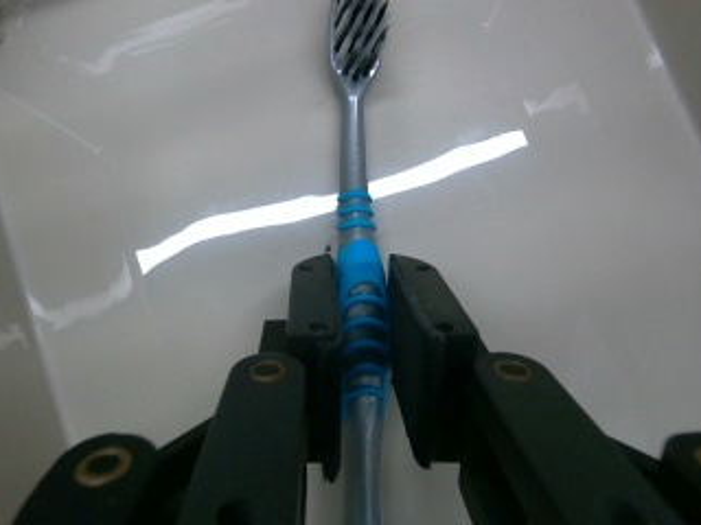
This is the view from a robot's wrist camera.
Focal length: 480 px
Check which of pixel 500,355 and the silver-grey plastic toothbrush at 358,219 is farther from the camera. silver-grey plastic toothbrush at 358,219
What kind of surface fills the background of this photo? A glossy, whitish surface
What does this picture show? A black two-jawed gripper is positioned around the blue-ringed handle of a silver-grey toothbrush, above a shiny pale surface with bright light reflections.
